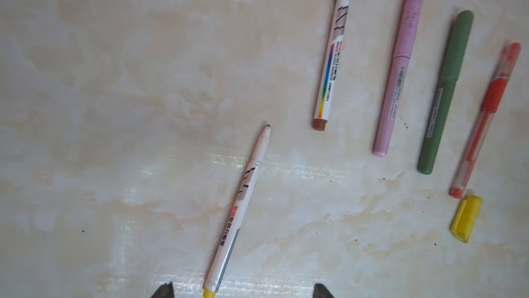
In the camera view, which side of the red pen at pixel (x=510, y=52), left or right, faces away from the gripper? right
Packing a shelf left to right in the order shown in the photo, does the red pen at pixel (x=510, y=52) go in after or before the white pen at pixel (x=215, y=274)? after
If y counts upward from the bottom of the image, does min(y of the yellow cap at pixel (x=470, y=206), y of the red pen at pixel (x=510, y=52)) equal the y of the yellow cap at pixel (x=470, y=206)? yes
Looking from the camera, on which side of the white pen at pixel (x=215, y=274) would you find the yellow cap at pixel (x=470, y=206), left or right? right
